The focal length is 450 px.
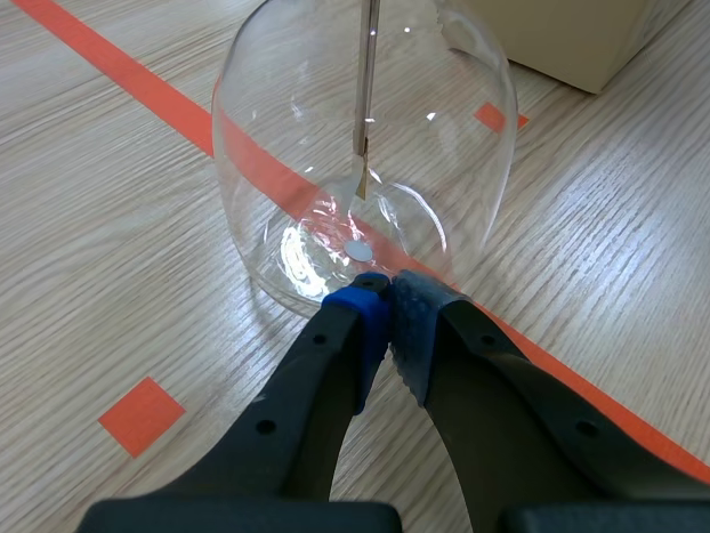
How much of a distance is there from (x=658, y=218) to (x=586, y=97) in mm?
89

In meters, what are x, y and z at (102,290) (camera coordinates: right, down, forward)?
(-0.098, 0.009, 0.173)

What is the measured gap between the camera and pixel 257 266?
0.576 feet

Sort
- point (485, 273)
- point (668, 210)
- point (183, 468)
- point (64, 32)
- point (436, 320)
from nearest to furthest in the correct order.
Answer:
point (436, 320) → point (183, 468) → point (485, 273) → point (668, 210) → point (64, 32)

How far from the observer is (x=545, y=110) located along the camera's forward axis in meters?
0.241

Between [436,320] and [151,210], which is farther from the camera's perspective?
[151,210]

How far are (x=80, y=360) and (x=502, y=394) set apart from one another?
14.7 centimetres

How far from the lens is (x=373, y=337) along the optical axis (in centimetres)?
11.0

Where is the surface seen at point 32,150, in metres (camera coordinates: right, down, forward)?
(-0.159, -0.057, 0.219)

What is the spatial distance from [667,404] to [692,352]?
2.5cm

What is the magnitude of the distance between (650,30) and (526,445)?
11.10 inches

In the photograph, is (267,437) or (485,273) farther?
(485,273)

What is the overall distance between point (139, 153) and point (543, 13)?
0.220 meters

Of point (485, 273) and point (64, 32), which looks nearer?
point (485, 273)

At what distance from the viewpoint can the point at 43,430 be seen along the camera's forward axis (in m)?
0.142

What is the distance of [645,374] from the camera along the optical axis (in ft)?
0.507

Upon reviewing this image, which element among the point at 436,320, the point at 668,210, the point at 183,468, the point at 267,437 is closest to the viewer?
the point at 267,437

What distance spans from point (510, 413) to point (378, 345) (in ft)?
0.150

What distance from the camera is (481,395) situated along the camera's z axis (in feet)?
0.272

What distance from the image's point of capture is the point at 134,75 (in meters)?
0.256

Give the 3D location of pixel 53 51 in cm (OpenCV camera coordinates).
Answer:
(-18.3, -13.0, 27.0)

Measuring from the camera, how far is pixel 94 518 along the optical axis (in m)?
0.044

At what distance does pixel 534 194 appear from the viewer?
0.671 feet
